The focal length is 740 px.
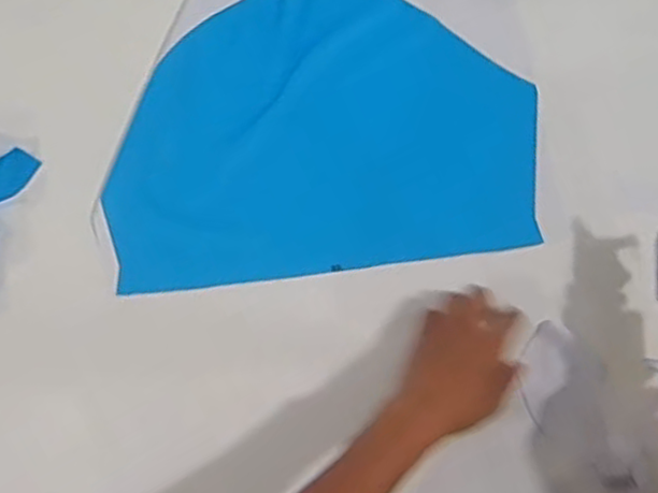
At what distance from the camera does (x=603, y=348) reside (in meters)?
0.671

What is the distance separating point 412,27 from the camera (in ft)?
2.438

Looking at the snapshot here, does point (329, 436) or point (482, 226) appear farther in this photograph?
point (482, 226)

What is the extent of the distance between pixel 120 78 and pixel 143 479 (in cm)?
37.8

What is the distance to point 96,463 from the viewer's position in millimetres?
667

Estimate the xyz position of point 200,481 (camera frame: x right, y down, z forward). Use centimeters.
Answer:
(-11.2, 20.8, 66.0)

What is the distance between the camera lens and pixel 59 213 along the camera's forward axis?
2.358 ft

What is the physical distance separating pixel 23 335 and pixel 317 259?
0.273 m

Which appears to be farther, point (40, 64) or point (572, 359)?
point (40, 64)

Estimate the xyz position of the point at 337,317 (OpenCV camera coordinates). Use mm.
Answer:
(8, 64, 662)

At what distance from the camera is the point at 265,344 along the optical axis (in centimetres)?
65.9

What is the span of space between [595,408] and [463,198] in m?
0.235

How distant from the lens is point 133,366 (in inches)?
26.81

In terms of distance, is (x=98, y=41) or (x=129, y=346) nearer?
(x=129, y=346)

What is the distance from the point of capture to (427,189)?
2.401ft

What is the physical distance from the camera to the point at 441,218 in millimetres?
727

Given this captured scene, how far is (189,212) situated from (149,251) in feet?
0.174

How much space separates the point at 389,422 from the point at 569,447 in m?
0.196

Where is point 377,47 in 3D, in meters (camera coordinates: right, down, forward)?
(0.050, -0.197, 0.743)

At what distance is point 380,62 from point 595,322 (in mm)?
329

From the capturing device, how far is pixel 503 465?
2.115ft
